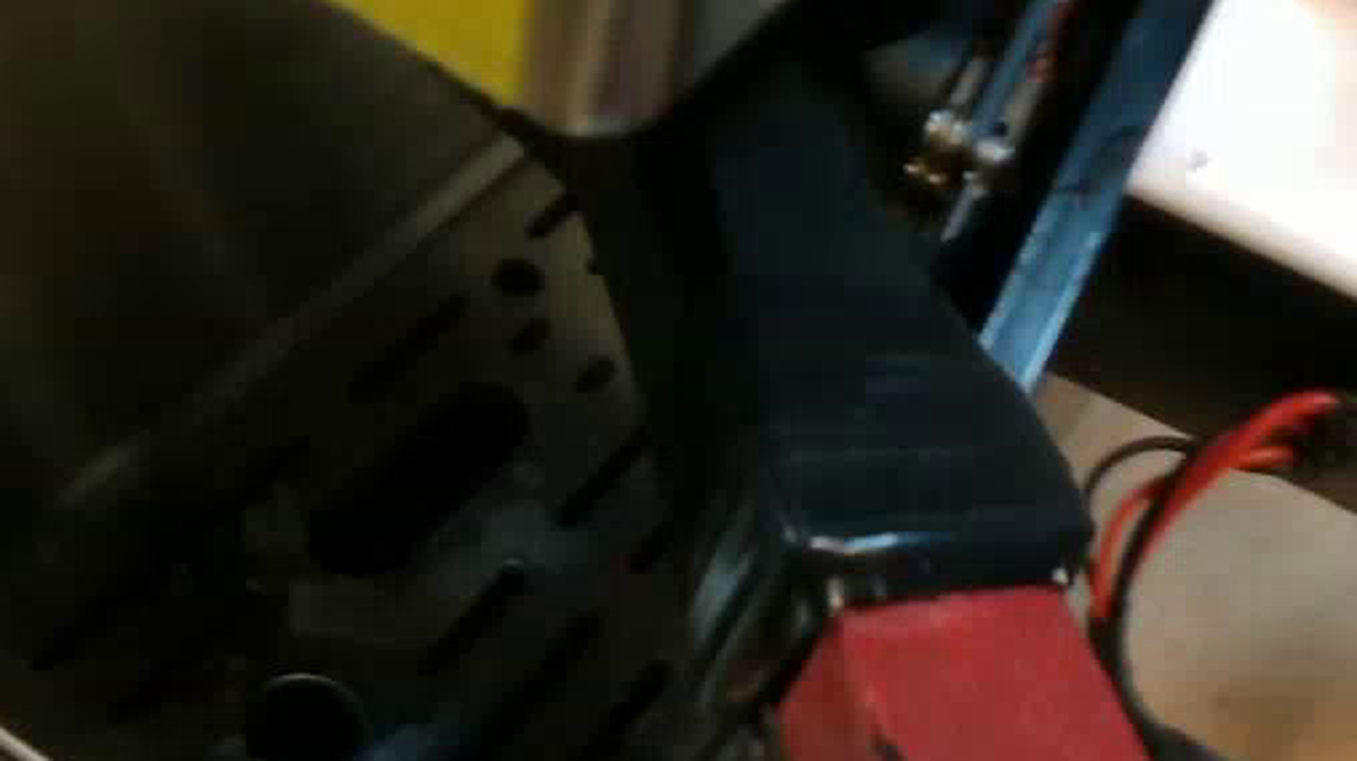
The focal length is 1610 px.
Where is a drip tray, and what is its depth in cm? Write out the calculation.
Position in the image: (353, 655)
Edge pixels: (211, 411), (671, 758)
Span in the image = √((671 − 211)² + (758 − 411)²) = 576 px
Real span ≈ 10.4 cm
Distance = focal length × real span / span in the image = 1610 × 10.4 / 576 = 29.1 cm
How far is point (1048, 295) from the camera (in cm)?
15.7
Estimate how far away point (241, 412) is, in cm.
29.2
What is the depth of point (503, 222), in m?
0.335
